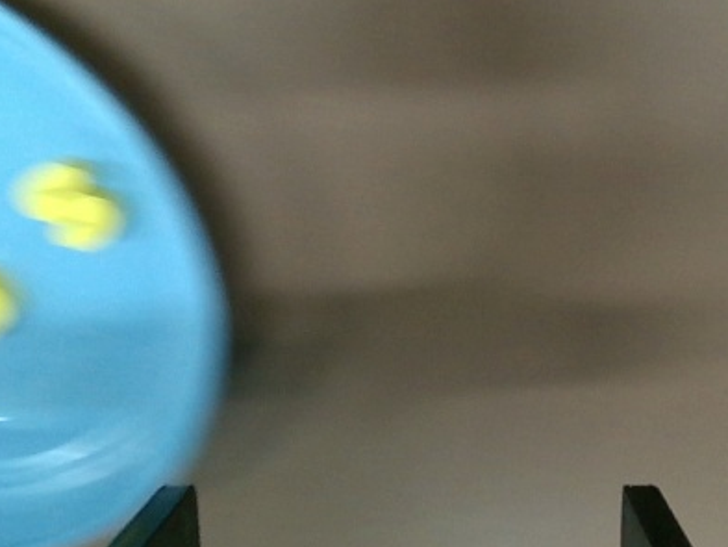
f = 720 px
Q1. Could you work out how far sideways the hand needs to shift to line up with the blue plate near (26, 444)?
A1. left: 132 mm

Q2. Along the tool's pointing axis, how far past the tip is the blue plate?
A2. 70 mm

